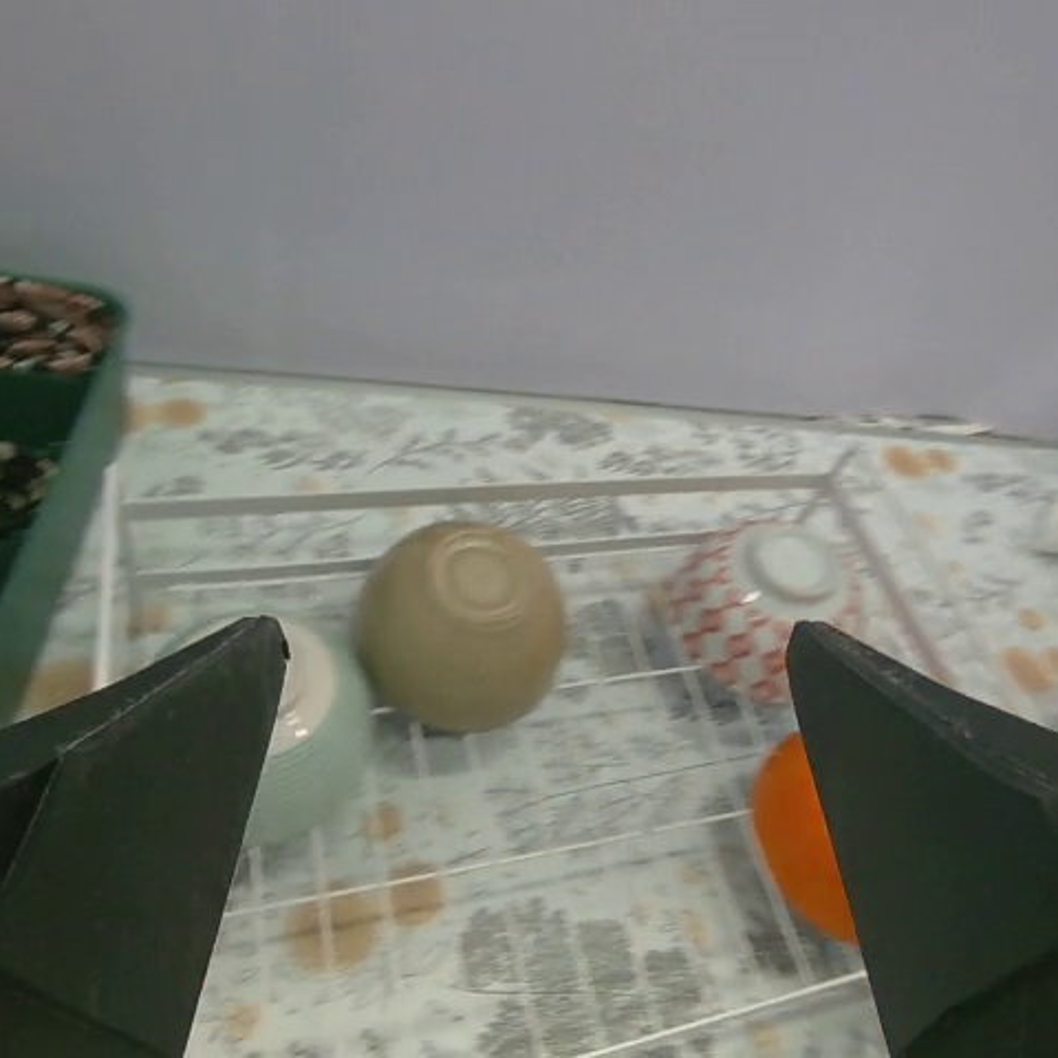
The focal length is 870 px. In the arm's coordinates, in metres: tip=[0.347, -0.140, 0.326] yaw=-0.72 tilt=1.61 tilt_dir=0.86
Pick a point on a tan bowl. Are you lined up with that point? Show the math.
Tan bowl: pixel (459, 622)
Going straight down, the gripper lands at: (364, 1042)
Gap right in the image: about 0.012 m
Gap up in the image: about 0.152 m
Image right, in the arm's axes = (cos(yaw), sin(yaw)) = (cos(-0.72), sin(-0.72)) = (0.752, -0.659)
Image up, in the arm's axes = (-sin(yaw), cos(yaw)) = (0.659, 0.752)
Move = gap right * image right + gap up * image up = 0.012 * (0.752, -0.659) + 0.152 * (0.659, 0.752) = (0.109, 0.106) m
Target = tip + move = (0.347, -0.140) + (0.109, 0.106) = (0.456, -0.034) m
Distance to move = sqrt(0.109^2 + 0.106^2) = 0.152 m
Lined up (within 0.02 m)? 0.152 >= 0.02, so no
